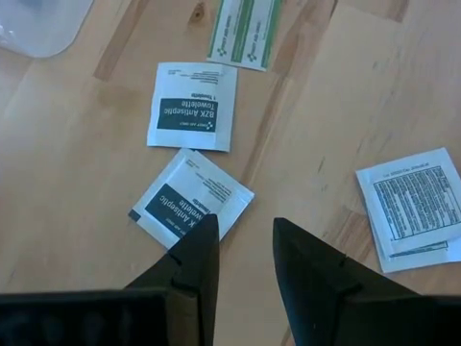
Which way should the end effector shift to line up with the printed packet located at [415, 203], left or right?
right
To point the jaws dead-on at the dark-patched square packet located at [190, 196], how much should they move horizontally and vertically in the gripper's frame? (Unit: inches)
left: 1.1 / down: 0.8
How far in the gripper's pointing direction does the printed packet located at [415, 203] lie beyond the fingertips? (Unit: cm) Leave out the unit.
6.8
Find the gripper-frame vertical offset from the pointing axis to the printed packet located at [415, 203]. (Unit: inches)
down: 0.8
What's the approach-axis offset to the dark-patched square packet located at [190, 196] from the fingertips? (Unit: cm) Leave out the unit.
7.6
